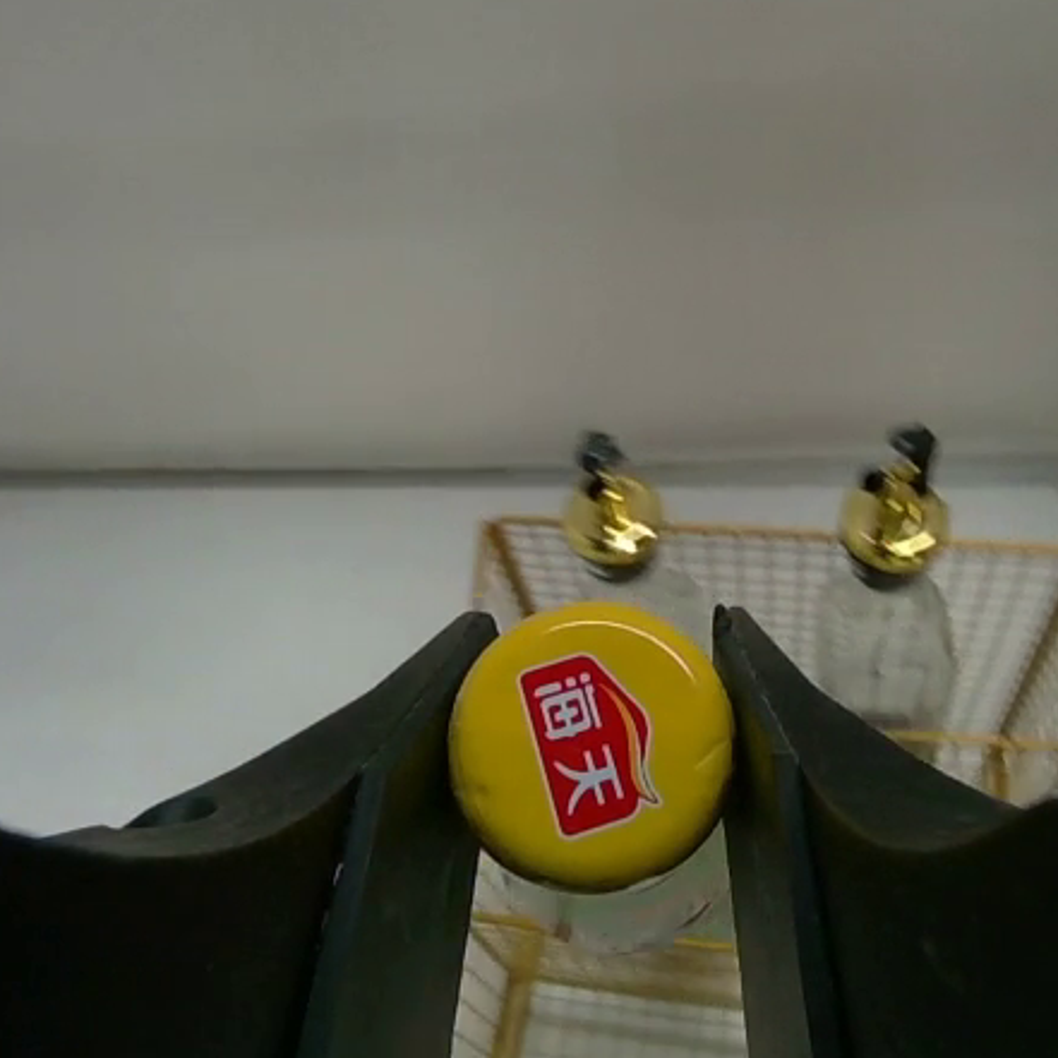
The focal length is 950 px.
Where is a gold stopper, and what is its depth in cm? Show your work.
Location: (893, 524)
Opposite edges: (845, 501), (944, 501)
Size in the image = 944 - 845 = 99 px
Actual size ≈ 3.2 cm
Depth = focal length * actual size / size in the image = 950 * 3.2 / 99 = 30.7 cm
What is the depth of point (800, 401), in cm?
68.0
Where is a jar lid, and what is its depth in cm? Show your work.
Location: (591, 728)
Opposite edges: (590, 603), (590, 891)
Size in the image = 891 - 603 = 288 px
Actual size ≈ 3.3 cm
Depth = focal length * actual size / size in the image = 950 * 3.3 / 288 = 10.9 cm
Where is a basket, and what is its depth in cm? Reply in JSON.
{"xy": [548, 1006], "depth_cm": 51.3}
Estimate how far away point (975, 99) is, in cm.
49.6
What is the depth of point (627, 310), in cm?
62.6
